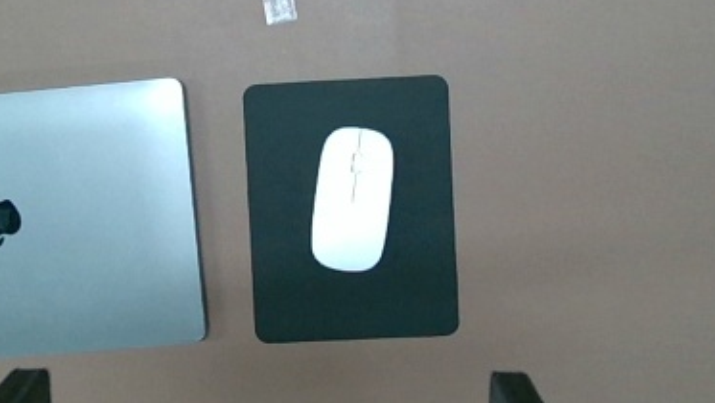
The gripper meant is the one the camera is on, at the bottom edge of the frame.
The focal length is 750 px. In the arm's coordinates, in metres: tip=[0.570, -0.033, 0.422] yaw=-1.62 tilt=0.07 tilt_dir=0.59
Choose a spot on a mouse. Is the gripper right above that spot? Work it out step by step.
Mouse: pixel (351, 200)
Going straight down, the gripper lands at: (330, 171)
Gap right in the picture ~ 0.016 m
Gap up in the picture ~ -0.022 m
Picture right, in the arm's axes = (cos(yaw), sin(yaw)) = (cos(-1.62), sin(-1.62)) = (-0.049, -0.999)
Picture up, in the arm's axes = (-sin(yaw), cos(yaw)) = (0.999, -0.049)
Move = gap right * picture right + gap up * picture up = 0.016 * (-0.049, -0.999) + (-0.022) * (0.999, -0.049) = (-0.023, -0.015) m
Goal = tip + move = (0.570, -0.033) + (-0.023, -0.015) = (0.547, -0.048) m
Length of the move = sqrt((-0.023)**2 + (-0.015)**2) = 0.027 m
Lined up (within 0.02 m)? 0.027 >= 0.02, so no
